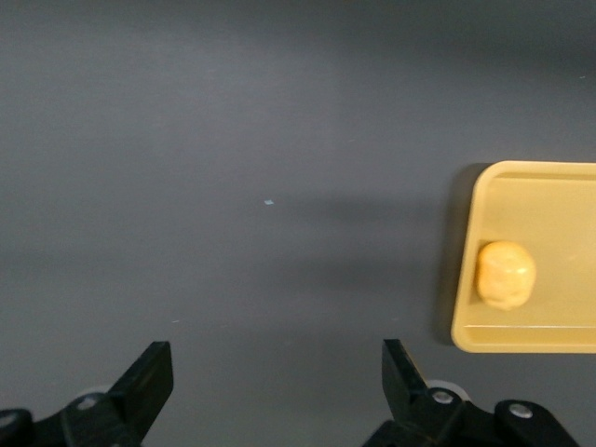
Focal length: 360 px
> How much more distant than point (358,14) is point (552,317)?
~107mm
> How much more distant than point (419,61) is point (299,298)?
~74mm
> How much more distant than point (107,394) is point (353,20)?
~293mm
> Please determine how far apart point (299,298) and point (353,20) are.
~348mm
